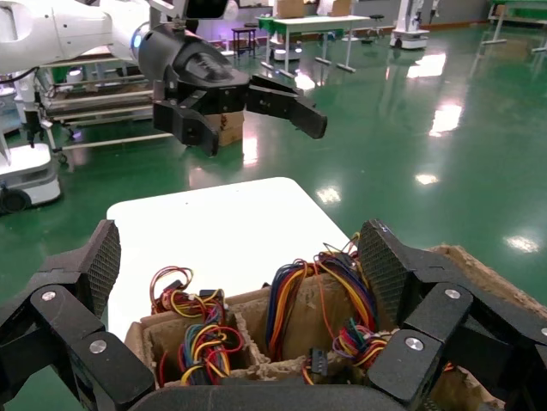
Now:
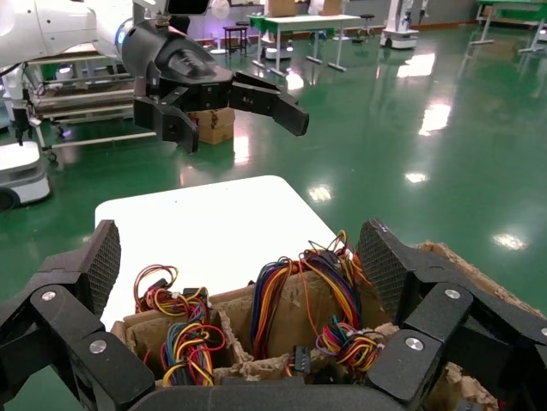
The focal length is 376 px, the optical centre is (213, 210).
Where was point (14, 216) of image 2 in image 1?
[25, 217]
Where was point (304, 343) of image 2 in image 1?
[320, 345]
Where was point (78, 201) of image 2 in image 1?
[89, 203]
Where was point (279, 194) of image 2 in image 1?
[290, 196]
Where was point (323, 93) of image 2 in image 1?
[332, 94]
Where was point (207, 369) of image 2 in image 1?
[225, 370]
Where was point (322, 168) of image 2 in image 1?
[332, 170]
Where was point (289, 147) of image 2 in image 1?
[299, 148]
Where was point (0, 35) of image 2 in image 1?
[18, 40]
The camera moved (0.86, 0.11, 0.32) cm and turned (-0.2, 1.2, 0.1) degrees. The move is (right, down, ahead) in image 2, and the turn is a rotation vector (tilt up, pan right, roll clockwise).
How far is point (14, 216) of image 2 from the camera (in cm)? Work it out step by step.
In image 1: (25, 217)
Lens distortion: small
With the camera's turn undone = (25, 217) rotated by (0.2, -1.2, -0.1) degrees = (15, 216)
Shift in x = 15 - 14 = 1 px, too small to triangulate
Depth ≈ 206.5 cm
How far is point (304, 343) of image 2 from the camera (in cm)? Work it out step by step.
In image 1: (320, 345)
Lens distortion: small
With the camera's turn undone = (320, 345) rotated by (0.2, -1.2, -0.1) degrees = (312, 343)
Shift in x = 312 - 304 = 8 px, too small to triangulate
Depth ≈ 41.5 cm
